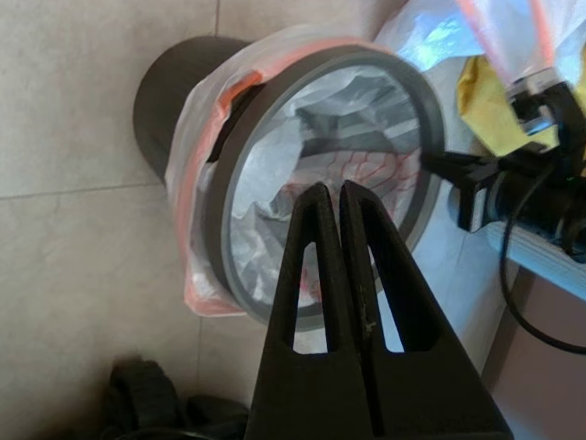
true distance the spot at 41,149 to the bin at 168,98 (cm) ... 17
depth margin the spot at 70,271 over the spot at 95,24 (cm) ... 9
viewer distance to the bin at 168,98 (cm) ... 52
